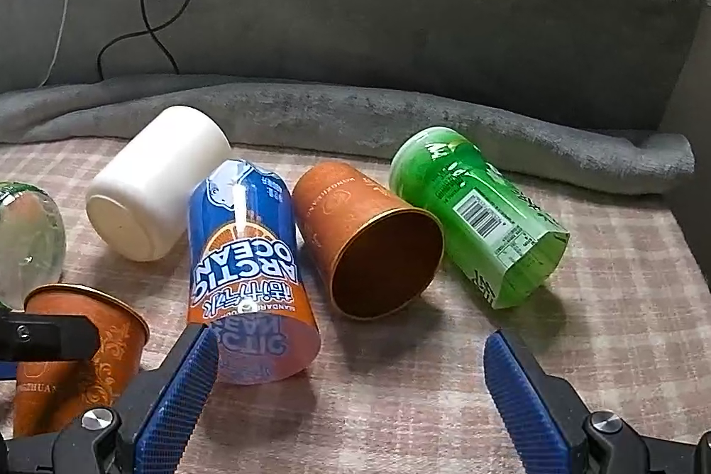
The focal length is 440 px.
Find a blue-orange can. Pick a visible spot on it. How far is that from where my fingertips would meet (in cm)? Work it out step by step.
Where the fingertips would meet: pixel (350, 339), depth: about 12.9 cm
Blue-orange can: pixel (247, 290), depth: about 18.5 cm
Ahead = object depth - fingertip depth = 18.5 - 12.9 = 5.6 cm
Right of the fingertips: about -4.4 cm
Down from the fingertips: about -0.5 cm
Straight-line distance = sqrt(ahead^2 + right^2 + down^2) = sqrt(5.6^2 + (-4.4)^2 + (-0.5)^2) = 7.1 cm
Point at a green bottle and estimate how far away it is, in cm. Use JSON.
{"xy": [500, 239], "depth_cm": 22.5}
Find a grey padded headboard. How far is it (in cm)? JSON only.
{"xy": [524, 24], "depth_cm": 32.1}
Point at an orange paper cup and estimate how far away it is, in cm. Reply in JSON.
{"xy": [378, 248], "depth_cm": 26.9}
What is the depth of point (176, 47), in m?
0.380
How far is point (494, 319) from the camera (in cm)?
24.7
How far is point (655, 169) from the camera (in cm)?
30.4
